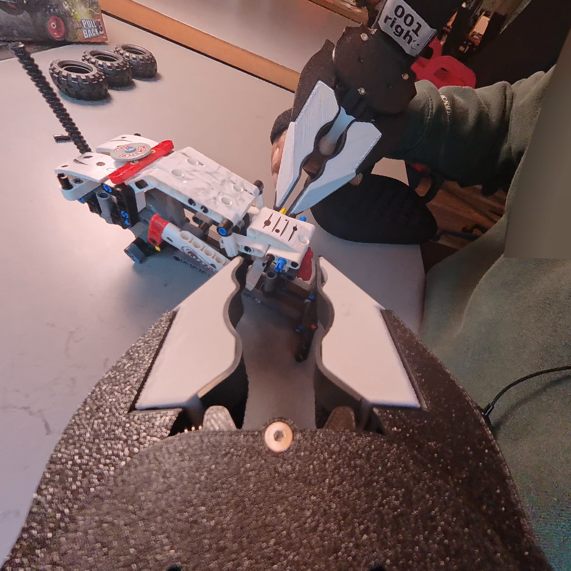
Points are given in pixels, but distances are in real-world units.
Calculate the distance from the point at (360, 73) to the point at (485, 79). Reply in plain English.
1068 millimetres
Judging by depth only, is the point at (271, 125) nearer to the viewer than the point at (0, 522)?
no
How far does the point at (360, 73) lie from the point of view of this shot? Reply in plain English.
Around 185 millimetres.
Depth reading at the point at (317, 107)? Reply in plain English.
I'd say 181 millimetres.
